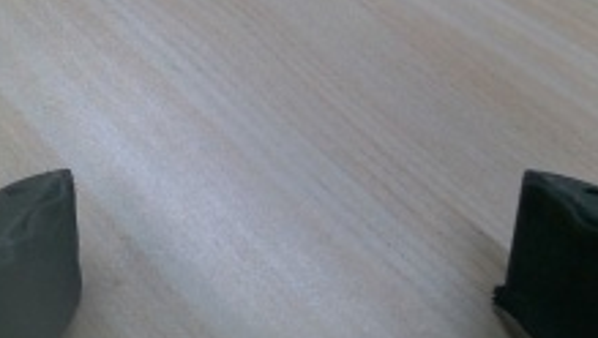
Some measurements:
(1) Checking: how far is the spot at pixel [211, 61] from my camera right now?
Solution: 12.9 cm.
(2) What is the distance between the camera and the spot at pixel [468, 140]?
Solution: 12.4 cm.
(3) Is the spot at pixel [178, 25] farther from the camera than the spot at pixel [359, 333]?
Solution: Yes.
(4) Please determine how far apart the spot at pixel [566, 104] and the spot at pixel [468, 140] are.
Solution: 2.4 cm.
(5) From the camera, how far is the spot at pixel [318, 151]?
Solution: 12.0 cm.
